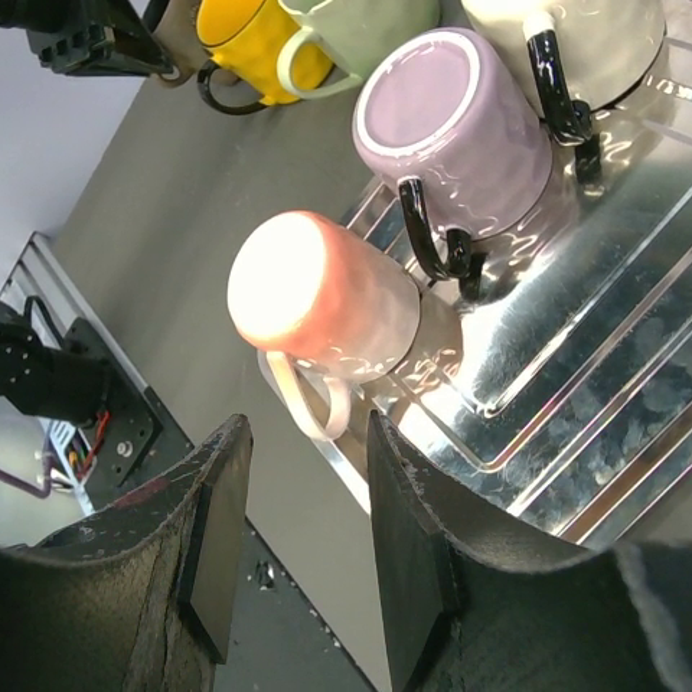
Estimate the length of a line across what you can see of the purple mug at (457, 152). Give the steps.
Real span ~ 11.6 cm
Opposite edges: (399, 47), (501, 232)
Span in the image = sqrt((501 - 399)**2 + (232 - 47)**2) = 211 px
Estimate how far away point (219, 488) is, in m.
0.099
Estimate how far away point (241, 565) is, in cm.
38.9
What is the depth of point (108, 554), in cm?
6.5
